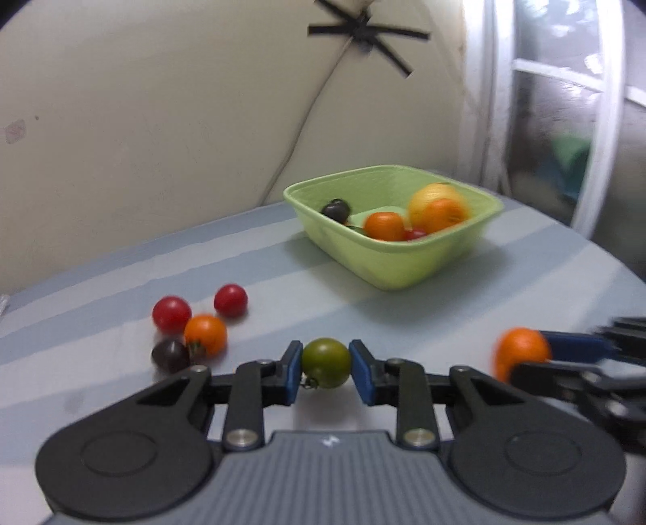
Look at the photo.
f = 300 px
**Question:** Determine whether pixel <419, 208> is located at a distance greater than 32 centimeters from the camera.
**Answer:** no

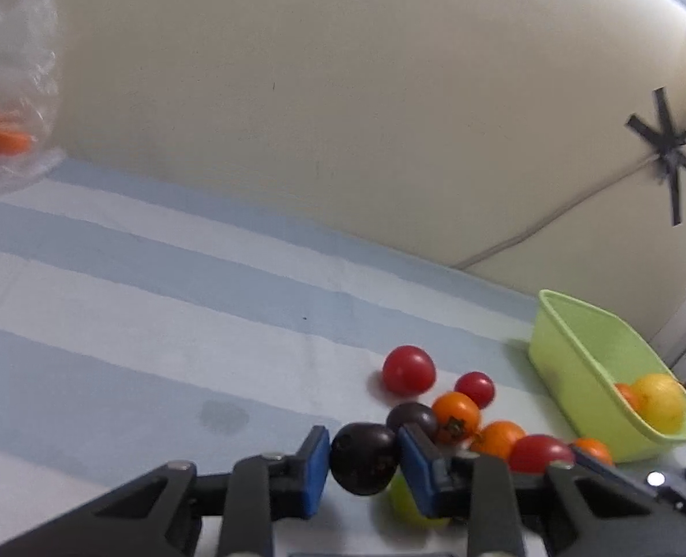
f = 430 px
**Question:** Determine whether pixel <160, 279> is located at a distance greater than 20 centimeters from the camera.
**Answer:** yes

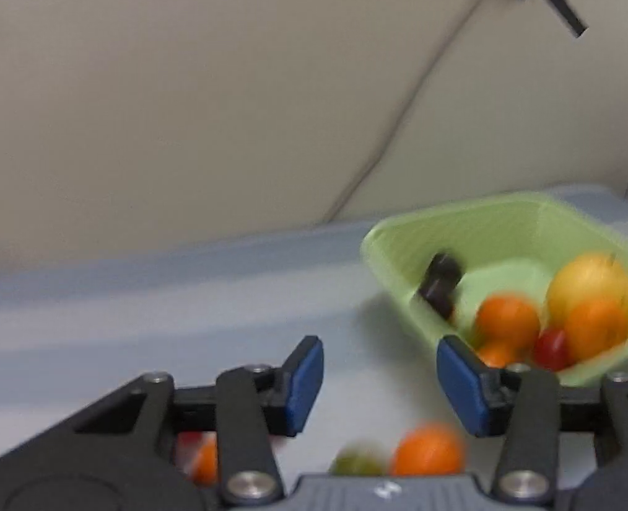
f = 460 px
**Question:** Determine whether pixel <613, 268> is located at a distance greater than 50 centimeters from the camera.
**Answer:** no

